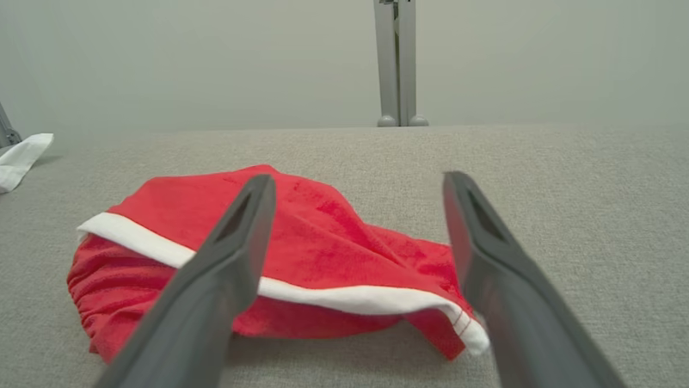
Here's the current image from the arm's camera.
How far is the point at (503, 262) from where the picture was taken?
approximately 82 millimeters
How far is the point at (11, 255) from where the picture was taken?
approximately 368 millimeters
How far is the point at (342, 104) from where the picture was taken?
approximately 888 millimeters
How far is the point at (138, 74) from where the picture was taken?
approximately 930 millimeters
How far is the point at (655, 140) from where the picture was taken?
approximately 439 millimeters
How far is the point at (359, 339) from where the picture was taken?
approximately 268 millimeters
